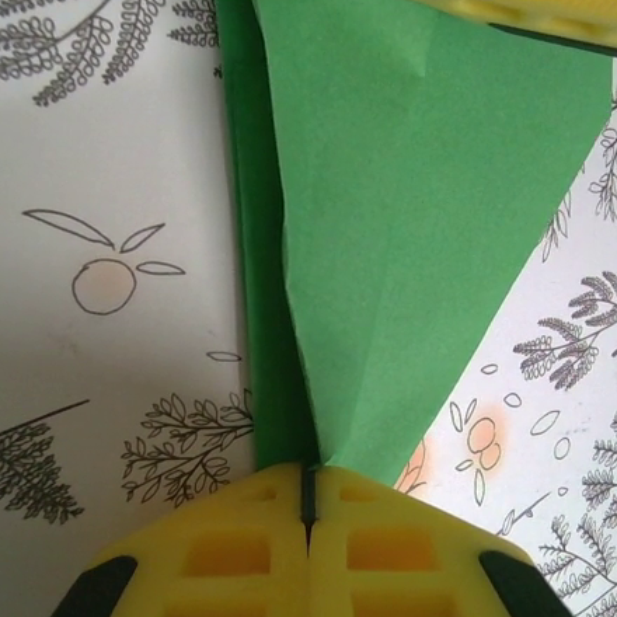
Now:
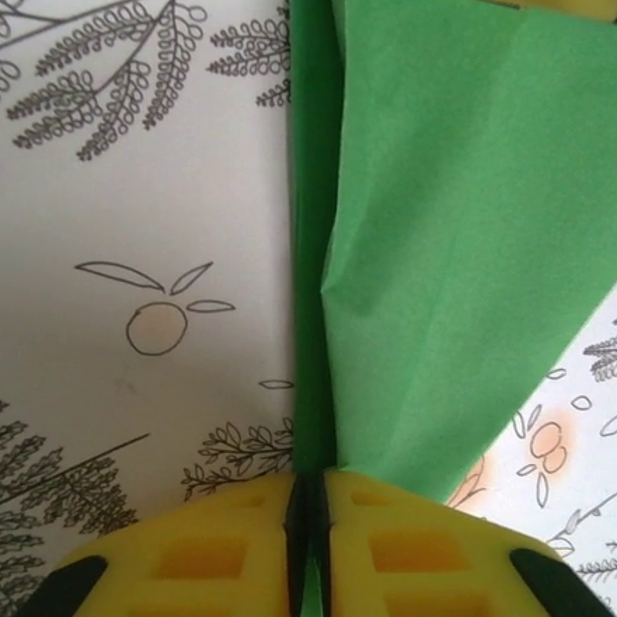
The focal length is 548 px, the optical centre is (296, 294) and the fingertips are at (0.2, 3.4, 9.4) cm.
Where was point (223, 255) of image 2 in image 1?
[174, 219]
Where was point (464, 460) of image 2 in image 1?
[406, 450]
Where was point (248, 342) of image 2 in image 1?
[195, 311]
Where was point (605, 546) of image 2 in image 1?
[538, 549]
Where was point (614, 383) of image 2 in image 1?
[541, 383]
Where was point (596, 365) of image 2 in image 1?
[525, 363]
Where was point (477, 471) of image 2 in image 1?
[418, 463]
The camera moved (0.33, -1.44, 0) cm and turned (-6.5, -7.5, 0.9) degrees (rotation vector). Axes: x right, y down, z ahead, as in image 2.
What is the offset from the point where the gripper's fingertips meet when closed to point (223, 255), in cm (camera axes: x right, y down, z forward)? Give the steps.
Same point in image 1: (174, 219)
Lens distortion: small
Without the rotation = (174, 219) rotated by (6.5, 7.5, -0.9) degrees = (244, 158)
Parallax in y = 158 − 255 = -97 px
Pixels from centre = 158 − 294 = -136 px
Depth = (focal length × move down − pixels from centre × move ahead) / parallax = (548 × (-1.44) − (-136) × 0) / (-97) = (-789.12 − 0) / (-97) = -789.12 / (-97) = 8.1 cm
Right of the camera = (x − centre x) × depth / focal length = (223 − 296) × 8.1 / 548 = -1.1 cm
Down from the camera = (y − centre y) × depth / focal length = (255 − 294) × 8.1 / 548 = -0.6 cm
From the fingertips = (right, down, depth) − fingertips = (-1.1, -0.6, 8.1) − (0.2, 3.4, 9.4) = (-1.3, -4.0, -1.3) cm
Between the fingers? no
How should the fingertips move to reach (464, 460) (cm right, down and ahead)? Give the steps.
Same point in image 1: (406, 450)
Lens distortion: small
Without the rotation = (406, 450) rotated by (6.5, 7.5, -0.9) degrees = (481, 387)
Parallax in y = 387 − 460 = -73 px
Pixels from centre = 387 − 294 = 93 px
Depth = (focal length × move down − pixels from centre × move ahead) / parallax = (548 × (-1.44) − 93 × 0) / (-73) = (-789.12 − 0) / (-73) = -789.12 / (-73) = 10.8 cm
Right of the camera = (x − centre x) × depth / focal length = (464 − 296) × 10.8 / 548 = 3.3 cm
Down from the camera = (y − centre y) × depth / focal length = (460 − 294) × 10.8 / 548 = 3.3 cm
From the fingertips = (right, down, depth) − fingertips = (3.3, 3.3, 10.8) − (0.2, 3.4, 9.4) = (3.1, -0.1, 1.4) cm
Between the fingers? maybe
